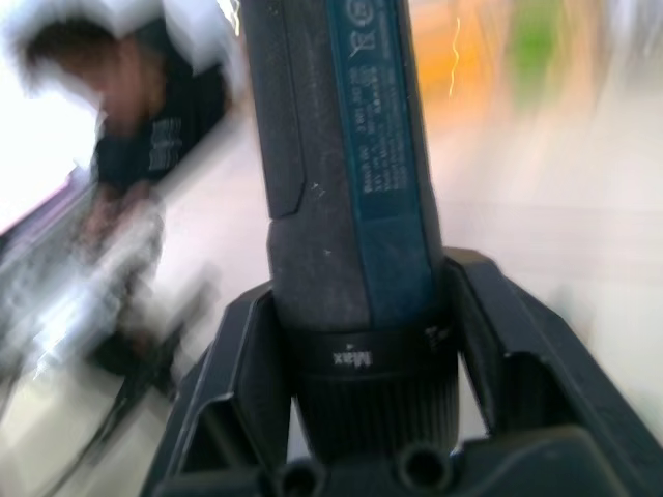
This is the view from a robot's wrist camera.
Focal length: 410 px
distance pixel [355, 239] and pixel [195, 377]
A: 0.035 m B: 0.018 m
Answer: A
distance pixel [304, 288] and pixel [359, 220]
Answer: 0.017 m
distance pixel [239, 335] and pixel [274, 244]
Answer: 0.020 m
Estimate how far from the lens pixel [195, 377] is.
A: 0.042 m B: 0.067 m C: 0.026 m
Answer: B
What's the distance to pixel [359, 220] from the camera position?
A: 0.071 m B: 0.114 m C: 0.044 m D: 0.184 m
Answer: A
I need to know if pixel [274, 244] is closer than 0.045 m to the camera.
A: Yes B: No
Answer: B
